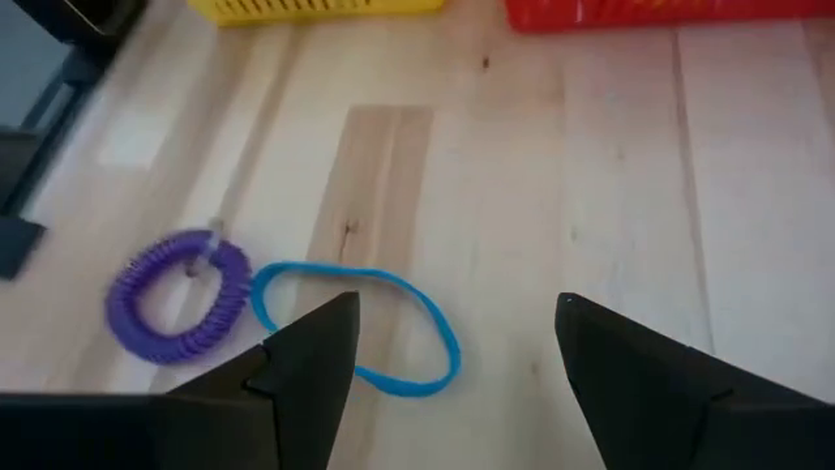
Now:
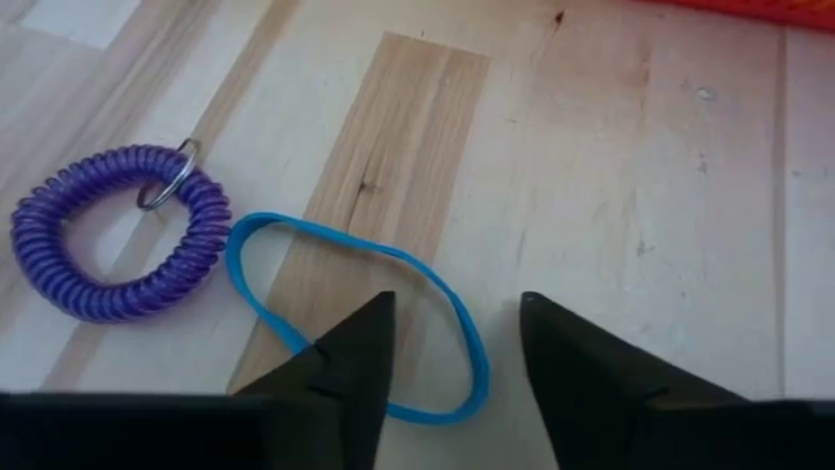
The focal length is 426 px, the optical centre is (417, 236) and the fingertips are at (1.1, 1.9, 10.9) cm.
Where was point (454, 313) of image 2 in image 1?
[429, 310]
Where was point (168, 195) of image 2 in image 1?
[206, 263]
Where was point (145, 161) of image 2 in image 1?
[188, 242]
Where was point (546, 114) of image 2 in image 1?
[484, 142]
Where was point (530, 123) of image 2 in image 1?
[472, 151]
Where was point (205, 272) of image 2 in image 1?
[238, 314]
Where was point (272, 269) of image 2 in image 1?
[288, 303]
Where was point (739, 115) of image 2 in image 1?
[644, 107]
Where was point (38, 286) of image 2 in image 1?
[127, 346]
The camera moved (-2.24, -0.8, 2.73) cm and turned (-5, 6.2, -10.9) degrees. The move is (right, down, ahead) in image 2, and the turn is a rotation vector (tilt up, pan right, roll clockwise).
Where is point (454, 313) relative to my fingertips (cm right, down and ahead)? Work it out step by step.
Match in image 1: (429, 310)
Lens distortion: small
Without the rotation = (429, 310) rotated by (5, -6.2, 10.9) degrees = (373, 269)
Disparity in x = 373 - 454 = -81 px
Pixels from centre = 373 - 417 = -44 px
Depth = (focal length · move right - pixels from centre · move ahead) / disparity = (426 · (-2.24) - (-44) · 2.73) / (-81) = (-954.24 - (-120.12)) / (-81) = -834.12 / (-81) = 10.3 cm
Right of the camera = (x - centre x) · depth / focal length = (454 - 417) · 10.3 / 426 = 0.9 cm
Down from the camera = (y - centre y) · depth / focal length = (313 - 236) · 10.3 / 426 = 1.9 cm
From the fingertips = (right, down, depth) - fingertips = (0.9, 1.9, 10.3) - (1.1, 1.9, 10.9) = (-0.2, 0.0, -0.6) cm
Between the fingers? yes
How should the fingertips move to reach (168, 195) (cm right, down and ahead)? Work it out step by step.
Match in image 1: (206, 263)
Lens distortion: small
Without the rotation = (206, 263) rotated by (5, -6.2, 10.9) degrees = (147, 179)
Disparity in x = 147 - 168 = -21 px
Pixels from centre = 147 - 417 = -270 px
Depth = (focal length · move right - pixels from centre · move ahead) / disparity = (426 · (-2.24) - (-270) · 2.73) / (-21) = (-954.24 - (-737.1)) / (-21) = -217.14 / (-21) = 10.3 cm
Right of the camera = (x - centre x) · depth / focal length = (168 - 417) · 10.3 / 426 = -6.0 cm
Down from the camera = (y - centre y) · depth / focal length = (195 - 236) · 10.3 / 426 = -1.0 cm
From the fingertips = (right, down, depth) - fingertips = (-6.0, -1.0, 10.3) - (1.1, 1.9, 10.9) = (-7.1, -2.9, -0.6) cm
Between the fingers? no
